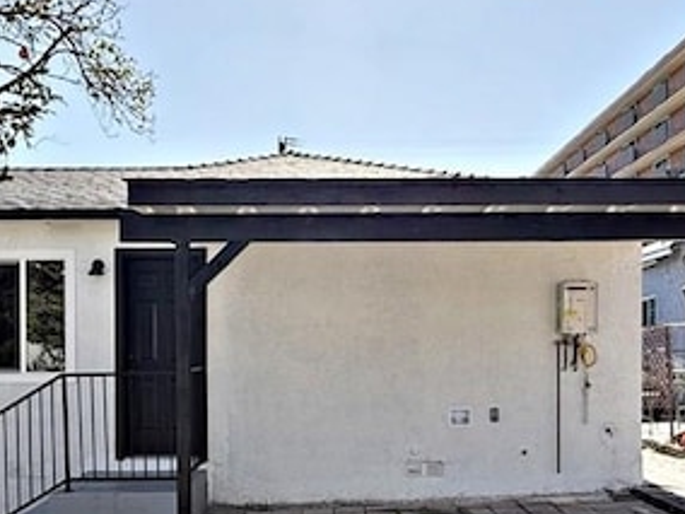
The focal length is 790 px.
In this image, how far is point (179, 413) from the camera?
5233mm

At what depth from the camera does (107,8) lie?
5401mm

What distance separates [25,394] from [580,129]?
164 feet

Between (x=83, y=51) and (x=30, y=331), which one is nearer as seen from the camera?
(x=83, y=51)

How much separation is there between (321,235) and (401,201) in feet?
2.24

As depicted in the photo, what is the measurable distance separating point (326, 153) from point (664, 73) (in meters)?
36.9

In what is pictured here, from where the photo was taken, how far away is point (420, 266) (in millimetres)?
7906

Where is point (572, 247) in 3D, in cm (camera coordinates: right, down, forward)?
(232, -7, 801)

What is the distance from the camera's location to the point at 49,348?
303 inches

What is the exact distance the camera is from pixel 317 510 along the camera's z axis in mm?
7395

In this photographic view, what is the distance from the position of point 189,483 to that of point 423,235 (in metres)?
2.38

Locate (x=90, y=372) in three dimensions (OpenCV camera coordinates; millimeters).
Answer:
(-2451, 1144, 7578)

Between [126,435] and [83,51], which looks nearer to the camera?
[83,51]

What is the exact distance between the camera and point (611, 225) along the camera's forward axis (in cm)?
569

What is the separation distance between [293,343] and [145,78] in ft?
10.1

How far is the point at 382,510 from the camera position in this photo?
24.1 feet

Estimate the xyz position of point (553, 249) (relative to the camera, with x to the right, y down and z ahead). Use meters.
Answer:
(2.12, -0.04, 8.00)

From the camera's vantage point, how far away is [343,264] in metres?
7.89

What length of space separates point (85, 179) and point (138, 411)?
2.97 metres

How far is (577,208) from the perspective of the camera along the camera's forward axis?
218 inches
